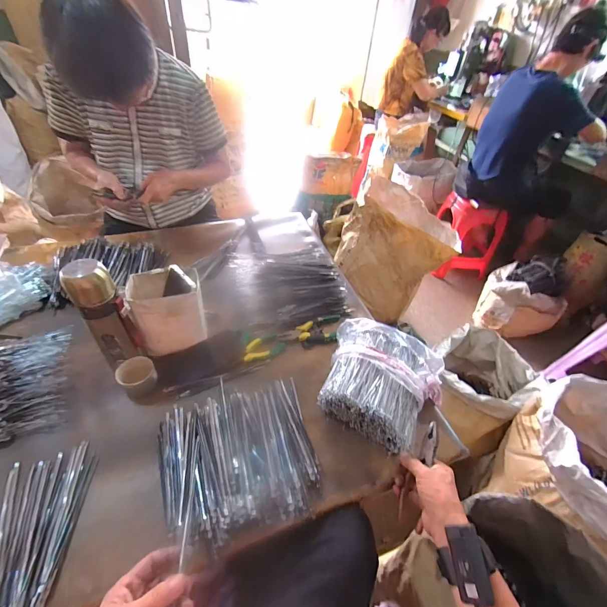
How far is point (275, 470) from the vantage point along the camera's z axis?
487 mm

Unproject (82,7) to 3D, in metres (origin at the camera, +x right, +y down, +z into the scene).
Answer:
(-0.402, -0.539, 0.573)

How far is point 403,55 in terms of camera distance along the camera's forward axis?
2080 mm

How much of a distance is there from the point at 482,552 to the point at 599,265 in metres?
1.962

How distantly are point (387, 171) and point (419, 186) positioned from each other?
0.295 m

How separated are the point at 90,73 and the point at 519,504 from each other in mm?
1167

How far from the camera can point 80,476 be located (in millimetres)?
479

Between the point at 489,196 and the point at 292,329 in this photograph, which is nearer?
the point at 292,329

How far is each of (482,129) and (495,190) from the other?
31.8 cm

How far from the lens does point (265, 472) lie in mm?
487

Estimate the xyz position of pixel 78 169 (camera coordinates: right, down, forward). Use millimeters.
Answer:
(-689, -413, 965)

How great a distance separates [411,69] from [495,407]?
7.476 feet

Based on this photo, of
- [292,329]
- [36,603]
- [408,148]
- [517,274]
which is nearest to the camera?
[36,603]

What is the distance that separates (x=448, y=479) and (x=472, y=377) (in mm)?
865

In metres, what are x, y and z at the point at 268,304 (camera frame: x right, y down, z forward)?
(-0.081, 0.003, 0.725)

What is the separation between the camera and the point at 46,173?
1.272 m

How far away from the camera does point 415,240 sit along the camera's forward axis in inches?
41.45

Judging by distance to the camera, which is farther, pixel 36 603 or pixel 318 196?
pixel 318 196

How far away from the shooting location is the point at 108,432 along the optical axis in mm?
532

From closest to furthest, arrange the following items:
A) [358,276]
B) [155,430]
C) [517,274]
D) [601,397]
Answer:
[155,430], [601,397], [358,276], [517,274]

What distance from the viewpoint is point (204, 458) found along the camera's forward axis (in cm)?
49.5

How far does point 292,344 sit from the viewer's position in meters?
0.694
